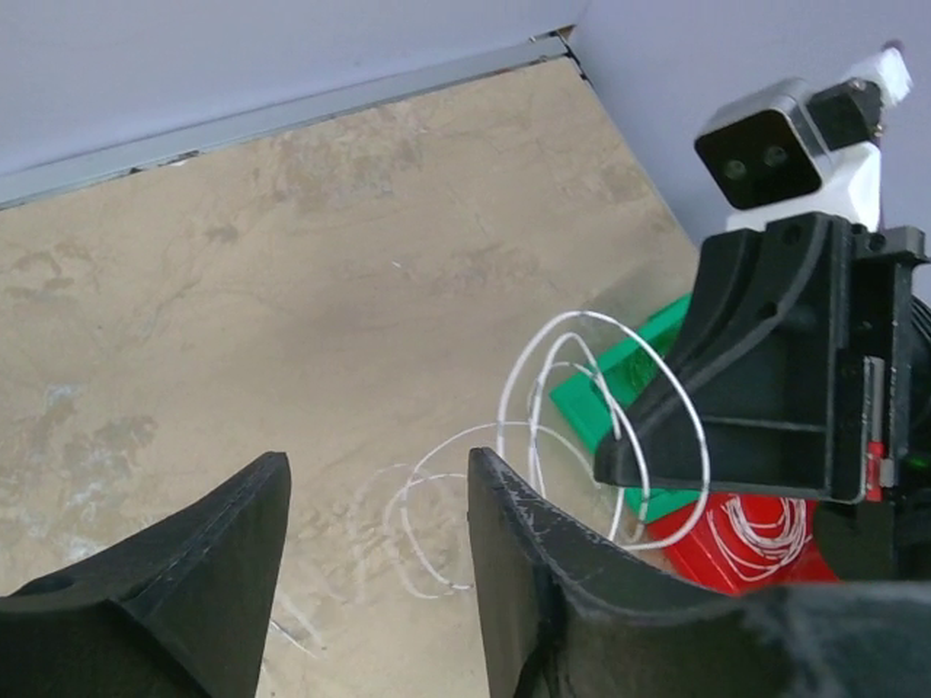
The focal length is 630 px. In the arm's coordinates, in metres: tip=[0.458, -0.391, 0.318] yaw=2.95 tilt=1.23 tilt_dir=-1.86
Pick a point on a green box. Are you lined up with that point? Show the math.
Green box: at (576, 388)
Spot straight below the gripper: (276, 556)
Offset right in the image ≈ 0.207 m
Offset up in the image ≈ 0.122 m
Image right, in the arm's axes = (cos(yaw), sin(yaw)) = (cos(2.95), sin(2.95)) = (-0.982, 0.190)
Image up, in the arm's axes = (-sin(yaw), cos(yaw)) = (-0.190, -0.982)
Move = offset right × image right + offset up × image up = 0.207 × (-0.982, 0.190) + 0.122 × (-0.190, -0.982) = (-0.226, -0.080) m
Goal = tip + move = (0.458, -0.391) + (-0.226, -0.080) = (0.232, -0.471) m
Length of the move = √((-0.226)² + (-0.080)²) = 0.240 m
Lined up (within 0.02 m)? 0.240 ≥ 0.02, so no
